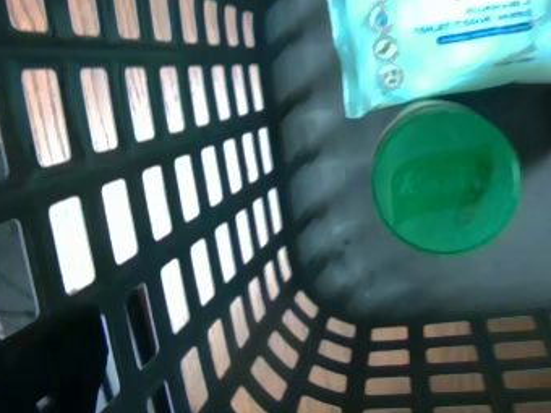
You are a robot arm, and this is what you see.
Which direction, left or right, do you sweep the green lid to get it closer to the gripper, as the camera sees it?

left

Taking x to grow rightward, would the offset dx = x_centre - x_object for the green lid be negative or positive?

negative

